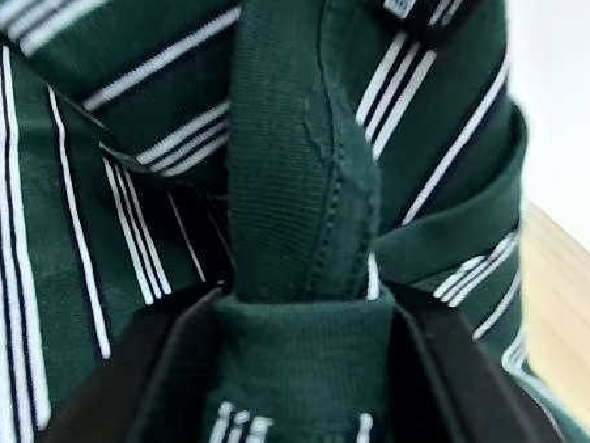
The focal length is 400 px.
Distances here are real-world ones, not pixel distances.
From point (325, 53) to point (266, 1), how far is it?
14 millimetres

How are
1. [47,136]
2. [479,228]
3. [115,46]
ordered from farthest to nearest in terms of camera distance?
[47,136] → [479,228] → [115,46]

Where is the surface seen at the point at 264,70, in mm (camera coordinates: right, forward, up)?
(-5, 76, 28)

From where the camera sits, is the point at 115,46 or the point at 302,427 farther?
the point at 115,46

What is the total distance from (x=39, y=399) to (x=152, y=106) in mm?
67

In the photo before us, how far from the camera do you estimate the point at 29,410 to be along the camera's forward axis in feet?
0.261

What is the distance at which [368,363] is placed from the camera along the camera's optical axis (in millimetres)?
67

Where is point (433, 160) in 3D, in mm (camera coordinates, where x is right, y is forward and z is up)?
(34, 97, 15)

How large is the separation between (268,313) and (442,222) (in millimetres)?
57

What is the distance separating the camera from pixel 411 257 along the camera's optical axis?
0.341 ft

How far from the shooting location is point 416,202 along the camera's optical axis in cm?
10.1

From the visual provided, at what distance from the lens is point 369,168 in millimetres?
74

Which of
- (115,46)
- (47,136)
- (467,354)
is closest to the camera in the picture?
(467,354)

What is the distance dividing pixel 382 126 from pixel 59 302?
90mm

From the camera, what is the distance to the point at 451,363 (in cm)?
6.0

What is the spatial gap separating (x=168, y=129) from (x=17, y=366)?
2.42 inches

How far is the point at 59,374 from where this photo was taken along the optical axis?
88mm

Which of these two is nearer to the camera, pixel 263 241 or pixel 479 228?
pixel 263 241

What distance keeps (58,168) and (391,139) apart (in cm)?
10.9

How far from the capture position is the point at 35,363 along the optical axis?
8.7 cm

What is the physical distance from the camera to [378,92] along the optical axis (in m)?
0.089

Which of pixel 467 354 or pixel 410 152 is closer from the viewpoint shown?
pixel 467 354

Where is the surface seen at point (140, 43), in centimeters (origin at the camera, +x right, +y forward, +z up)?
(-3.1, 8.4, 3.5)
